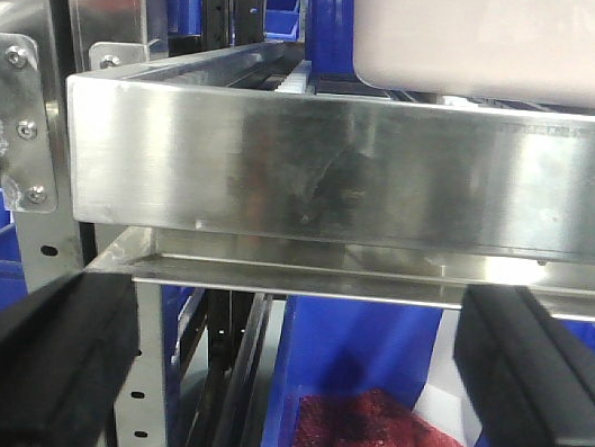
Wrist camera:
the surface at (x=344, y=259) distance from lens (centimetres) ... 29
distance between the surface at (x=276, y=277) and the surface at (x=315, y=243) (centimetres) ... 4
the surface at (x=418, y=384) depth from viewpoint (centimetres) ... 86
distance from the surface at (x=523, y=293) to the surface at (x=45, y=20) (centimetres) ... 33
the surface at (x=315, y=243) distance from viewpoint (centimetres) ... 27
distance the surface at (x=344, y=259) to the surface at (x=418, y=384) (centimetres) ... 64
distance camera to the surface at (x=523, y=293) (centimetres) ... 11
